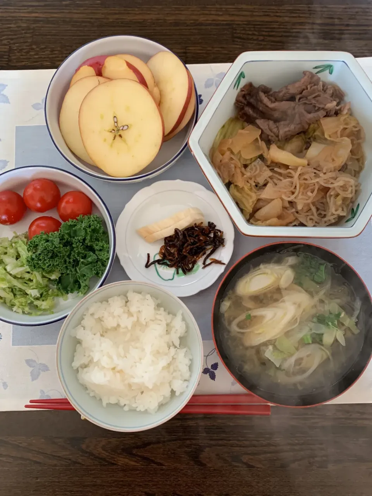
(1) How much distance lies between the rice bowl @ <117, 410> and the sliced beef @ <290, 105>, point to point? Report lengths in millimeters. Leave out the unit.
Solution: 291
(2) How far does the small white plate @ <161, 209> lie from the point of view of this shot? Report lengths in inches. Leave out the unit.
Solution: 19.1
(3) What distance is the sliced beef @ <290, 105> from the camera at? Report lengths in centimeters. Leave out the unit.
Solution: 45.2
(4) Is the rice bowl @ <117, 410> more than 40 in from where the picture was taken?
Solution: No
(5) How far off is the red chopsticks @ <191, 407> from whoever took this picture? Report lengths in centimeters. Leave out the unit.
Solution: 45.8
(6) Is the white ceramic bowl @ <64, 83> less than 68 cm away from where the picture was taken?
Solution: Yes
